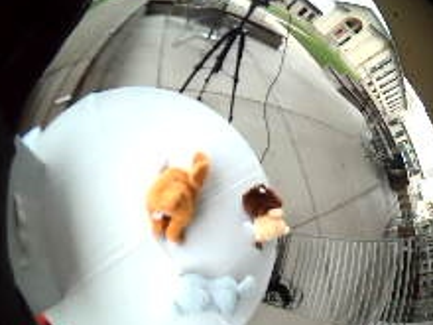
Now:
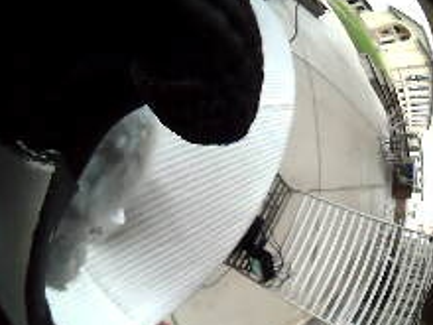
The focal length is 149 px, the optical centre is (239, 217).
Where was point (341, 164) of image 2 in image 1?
[331, 186]
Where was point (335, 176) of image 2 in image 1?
[328, 199]
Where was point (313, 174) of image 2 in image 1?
[308, 207]
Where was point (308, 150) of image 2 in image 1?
[298, 188]
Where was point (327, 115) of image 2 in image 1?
[307, 148]
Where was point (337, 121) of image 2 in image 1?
[317, 148]
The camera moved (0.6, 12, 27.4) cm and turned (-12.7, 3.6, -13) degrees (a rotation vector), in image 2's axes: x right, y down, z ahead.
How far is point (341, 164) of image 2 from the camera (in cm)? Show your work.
Match in image 1: (331, 186)
Lens distortion: too large to triangulate
Estimated depth ≈ 167.5 cm
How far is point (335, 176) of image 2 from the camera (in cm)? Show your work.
Match in image 1: (328, 199)
Lens distortion: too large to triangulate
Estimated depth ≈ 163.1 cm
